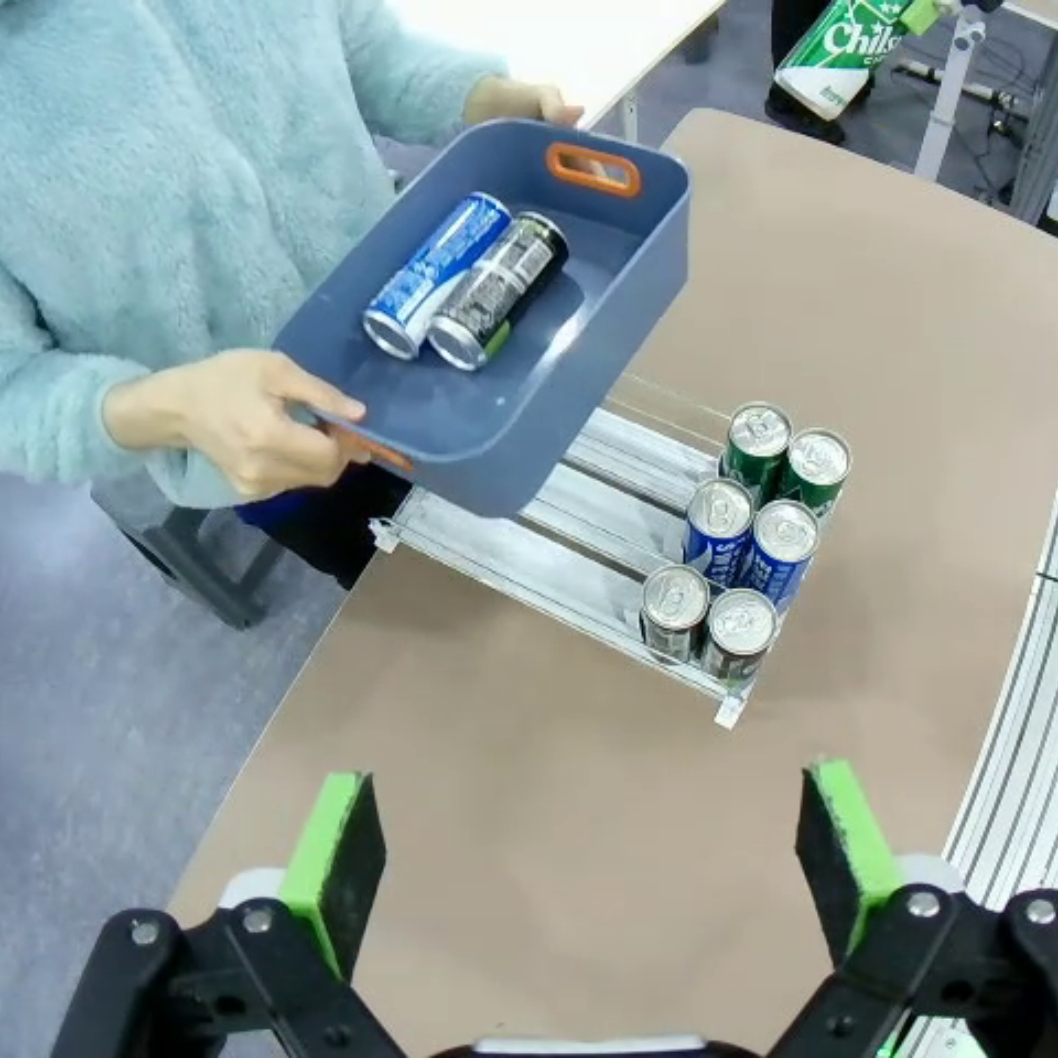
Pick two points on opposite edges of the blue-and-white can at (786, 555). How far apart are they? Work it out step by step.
Physical size ≈ 4.5 cm
Endpoints: (753, 540), (807, 565)
Size in the image = √((807 - 753)² + (565 - 540)²) = 60 px
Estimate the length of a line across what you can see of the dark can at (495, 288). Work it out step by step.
Physical size ≈ 4.6 cm
Endpoints: (471, 269), (521, 309)
Size in the image = √((521 - 471)² + (309 - 269)²) = 64 px
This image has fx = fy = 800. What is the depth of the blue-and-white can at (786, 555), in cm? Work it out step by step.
Depth = focal length · physical size / size in the image = 800 · 4.5 / 60 = 60.0 cm
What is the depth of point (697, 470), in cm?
76.2
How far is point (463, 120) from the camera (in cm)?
65.2
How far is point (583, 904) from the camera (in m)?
0.617
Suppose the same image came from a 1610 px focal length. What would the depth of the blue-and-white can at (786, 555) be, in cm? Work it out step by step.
Depth = focal length · physical size / size in the image = 1610 · 4.5 / 60 = 120.8 cm
